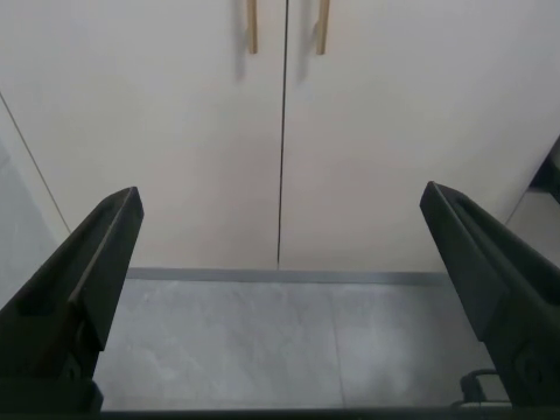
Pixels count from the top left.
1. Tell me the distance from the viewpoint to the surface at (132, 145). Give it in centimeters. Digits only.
54.9
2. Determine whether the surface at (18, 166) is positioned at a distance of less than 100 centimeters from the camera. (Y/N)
Y
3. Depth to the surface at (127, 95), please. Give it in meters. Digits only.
0.494
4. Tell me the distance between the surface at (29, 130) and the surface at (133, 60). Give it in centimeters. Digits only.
20.6
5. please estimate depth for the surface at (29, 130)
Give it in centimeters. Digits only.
52.9
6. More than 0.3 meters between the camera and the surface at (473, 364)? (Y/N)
Y
